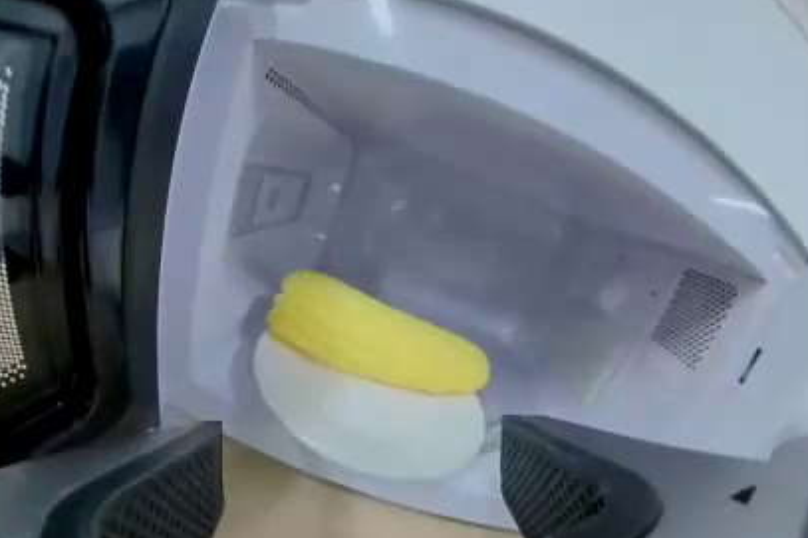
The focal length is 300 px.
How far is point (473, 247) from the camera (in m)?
0.348
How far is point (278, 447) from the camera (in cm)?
14.5
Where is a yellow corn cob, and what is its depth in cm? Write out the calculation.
Pixel: (344, 328)
Edges: (364, 376), (394, 310)
Size in the image = √((394 - 364)² + (376 - 310)²) = 72 px
Actual size ≈ 4.2 cm
Depth = focal length × actual size / size in the image = 300 × 4.2 / 72 = 17.5 cm
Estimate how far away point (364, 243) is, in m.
0.362
